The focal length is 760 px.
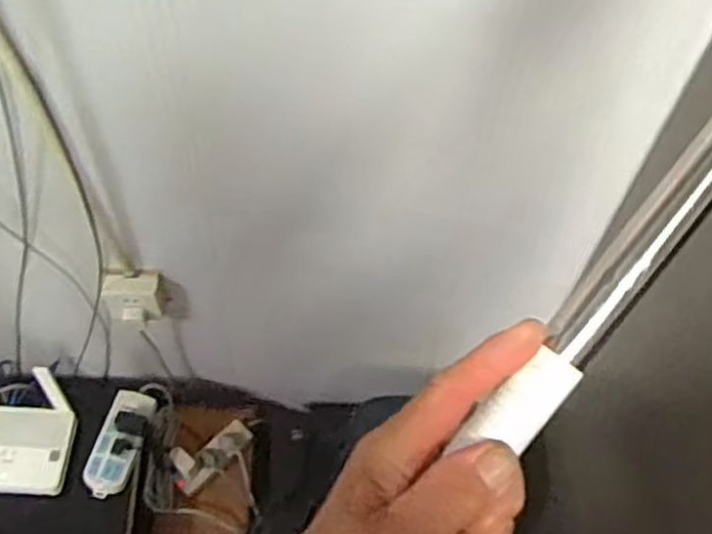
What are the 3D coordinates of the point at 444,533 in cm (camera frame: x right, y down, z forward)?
(3.3, 10.1, 28.9)

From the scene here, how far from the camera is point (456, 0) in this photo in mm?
932

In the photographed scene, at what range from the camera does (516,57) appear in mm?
974

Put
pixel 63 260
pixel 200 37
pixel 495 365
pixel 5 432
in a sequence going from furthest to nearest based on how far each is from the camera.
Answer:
pixel 5 432 > pixel 63 260 > pixel 200 37 > pixel 495 365

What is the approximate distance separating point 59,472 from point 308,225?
0.632 metres

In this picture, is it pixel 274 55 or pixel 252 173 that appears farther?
pixel 252 173

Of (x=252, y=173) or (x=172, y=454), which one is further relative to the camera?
(x=172, y=454)

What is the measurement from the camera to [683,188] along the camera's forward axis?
0.303 meters

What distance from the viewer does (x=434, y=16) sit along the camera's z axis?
37.55 inches

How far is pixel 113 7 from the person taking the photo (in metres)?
0.832

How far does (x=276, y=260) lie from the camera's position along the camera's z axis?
4.307 feet

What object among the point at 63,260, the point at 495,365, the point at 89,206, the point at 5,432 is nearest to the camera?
the point at 495,365

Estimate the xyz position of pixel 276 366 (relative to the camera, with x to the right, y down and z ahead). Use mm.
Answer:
(-154, 194, 1478)

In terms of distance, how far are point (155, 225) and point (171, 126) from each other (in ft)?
0.693

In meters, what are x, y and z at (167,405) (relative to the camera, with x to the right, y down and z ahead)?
(-0.368, 0.271, 1.478)

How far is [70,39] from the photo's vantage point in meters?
0.861

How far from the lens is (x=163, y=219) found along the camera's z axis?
46.58 inches

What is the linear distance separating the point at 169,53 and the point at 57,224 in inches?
14.03

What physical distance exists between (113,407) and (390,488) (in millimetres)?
1213

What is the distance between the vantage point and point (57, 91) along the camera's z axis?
36.21 inches

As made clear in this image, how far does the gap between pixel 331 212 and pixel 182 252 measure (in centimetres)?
25.8

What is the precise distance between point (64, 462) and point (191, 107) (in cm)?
72.3

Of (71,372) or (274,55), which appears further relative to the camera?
(71,372)
